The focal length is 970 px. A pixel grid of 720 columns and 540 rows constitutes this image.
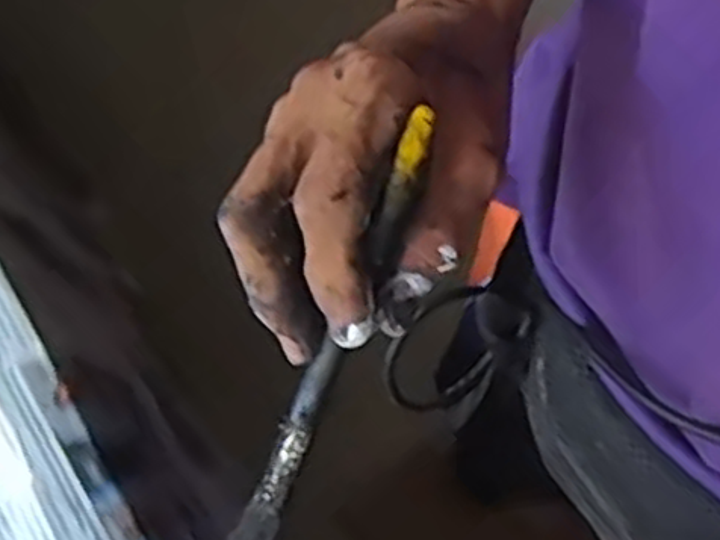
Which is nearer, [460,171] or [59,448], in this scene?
[460,171]

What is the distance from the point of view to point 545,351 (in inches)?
17.58

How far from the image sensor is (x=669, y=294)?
0.36 meters

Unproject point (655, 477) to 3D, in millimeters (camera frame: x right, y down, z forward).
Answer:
(123, 86, 396)

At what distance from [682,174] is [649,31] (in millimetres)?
52

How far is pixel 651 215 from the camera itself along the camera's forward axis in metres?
0.36

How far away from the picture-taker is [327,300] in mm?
266

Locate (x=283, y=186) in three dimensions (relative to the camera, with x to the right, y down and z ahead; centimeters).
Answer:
(-2.1, -2.3, 26.8)

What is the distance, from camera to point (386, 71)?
0.26 metres

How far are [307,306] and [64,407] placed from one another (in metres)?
0.17

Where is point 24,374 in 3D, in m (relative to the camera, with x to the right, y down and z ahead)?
(-0.139, 0.043, 0.407)

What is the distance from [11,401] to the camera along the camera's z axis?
0.41 metres

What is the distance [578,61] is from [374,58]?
0.471ft

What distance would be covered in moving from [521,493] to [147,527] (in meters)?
0.71

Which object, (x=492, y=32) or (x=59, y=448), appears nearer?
(x=492, y=32)

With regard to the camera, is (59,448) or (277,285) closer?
(277,285)

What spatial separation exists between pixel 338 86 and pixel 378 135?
21 millimetres

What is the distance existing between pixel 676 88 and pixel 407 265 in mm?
124

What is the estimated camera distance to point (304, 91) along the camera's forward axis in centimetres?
28.1

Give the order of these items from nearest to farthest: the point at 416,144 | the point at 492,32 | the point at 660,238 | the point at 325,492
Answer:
1. the point at 416,144
2. the point at 492,32
3. the point at 660,238
4. the point at 325,492

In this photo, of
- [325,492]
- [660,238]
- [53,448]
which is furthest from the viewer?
[325,492]

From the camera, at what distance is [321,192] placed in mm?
253

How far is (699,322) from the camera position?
35.2 centimetres
